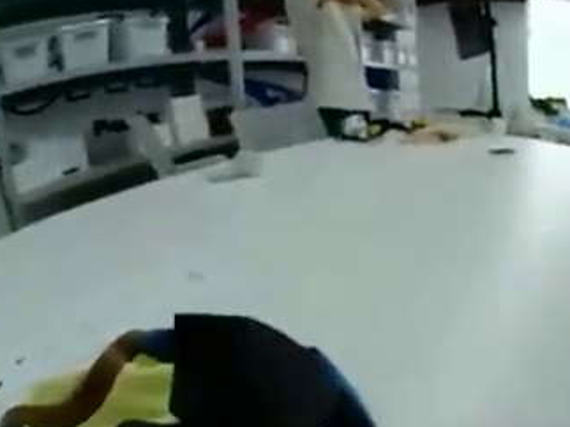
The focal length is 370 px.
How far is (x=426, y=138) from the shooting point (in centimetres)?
123.9

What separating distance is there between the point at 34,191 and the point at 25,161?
0.167 m

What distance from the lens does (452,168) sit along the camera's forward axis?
0.811m

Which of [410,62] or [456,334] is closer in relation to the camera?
[456,334]

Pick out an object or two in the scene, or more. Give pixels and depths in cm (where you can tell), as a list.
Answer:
- white table (431, 256): 38.2 cm
- crumpled garment (163, 417)

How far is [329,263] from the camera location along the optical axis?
1.271ft

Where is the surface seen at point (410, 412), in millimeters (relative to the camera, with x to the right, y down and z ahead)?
(74, 113, 188)

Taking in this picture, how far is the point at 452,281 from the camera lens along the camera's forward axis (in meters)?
0.328

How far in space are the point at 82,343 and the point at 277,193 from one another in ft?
1.516

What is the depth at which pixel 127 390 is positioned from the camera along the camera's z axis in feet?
0.646

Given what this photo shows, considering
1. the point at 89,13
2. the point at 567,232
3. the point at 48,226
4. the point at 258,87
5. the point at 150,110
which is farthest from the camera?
the point at 258,87

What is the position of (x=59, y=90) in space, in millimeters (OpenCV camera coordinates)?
(-1467, -864, 2062)

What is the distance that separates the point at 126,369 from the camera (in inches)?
8.22

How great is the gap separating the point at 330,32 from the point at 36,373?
1.597m

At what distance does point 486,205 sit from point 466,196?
5.7 cm

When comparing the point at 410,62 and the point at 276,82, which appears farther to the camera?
the point at 410,62

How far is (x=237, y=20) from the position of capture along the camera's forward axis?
2.250 metres

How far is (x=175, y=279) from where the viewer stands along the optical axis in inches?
15.13
